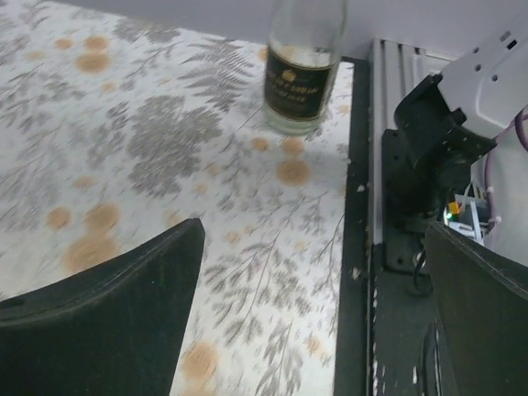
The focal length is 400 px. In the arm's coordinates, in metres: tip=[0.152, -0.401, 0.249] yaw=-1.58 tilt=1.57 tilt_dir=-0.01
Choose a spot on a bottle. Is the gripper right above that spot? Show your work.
Bottle: at (307, 28)
Spot straight below the gripper: (267, 381)
Offset right in the picture: about 0.002 m
Offset up in the picture: about 0.282 m
Picture right, in the arm's axes = (cos(yaw), sin(yaw)) = (cos(-1.58), sin(-1.58)) = (-0.009, -1.000)
Picture up, in the arm's axes = (-sin(yaw), cos(yaw)) = (1.000, -0.009)
Move = offset right * picture right + offset up * picture up = 0.002 * (-0.009, -1.000) + 0.282 * (1.000, -0.009) = (0.282, -0.005) m
Target = tip + move = (0.152, -0.401) + (0.282, -0.005) = (0.434, -0.406) m
Length of the move = sqrt(0.282^2 + (-0.005)^2) = 0.282 m
Lined up (within 0.02 m)? 0.282 >= 0.02, so no
